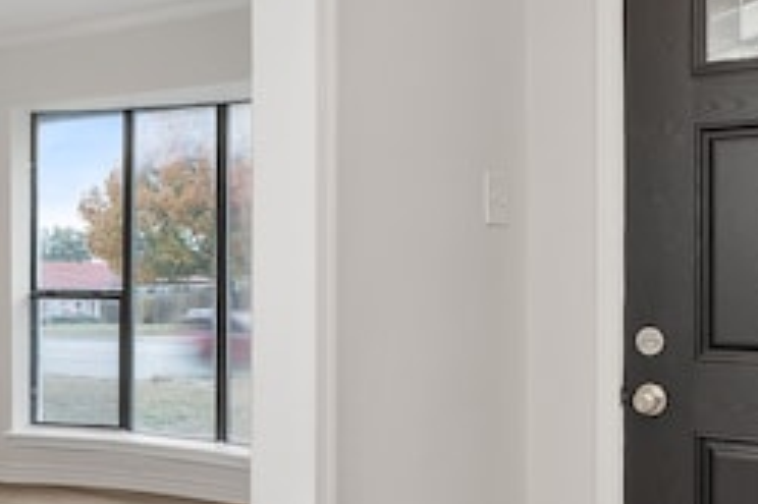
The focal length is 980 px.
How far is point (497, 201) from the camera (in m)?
2.46
